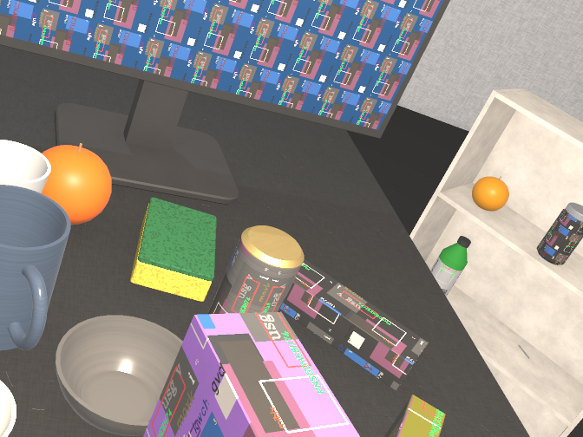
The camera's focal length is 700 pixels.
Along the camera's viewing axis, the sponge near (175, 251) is 66.8 centimetres out.
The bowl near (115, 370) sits 55.1 centimetres from the camera.
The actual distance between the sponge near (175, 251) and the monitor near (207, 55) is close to 26.5 centimetres.
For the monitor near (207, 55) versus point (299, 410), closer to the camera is point (299, 410).
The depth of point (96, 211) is 67.6 centimetres.
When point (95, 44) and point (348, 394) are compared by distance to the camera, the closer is point (348, 394).
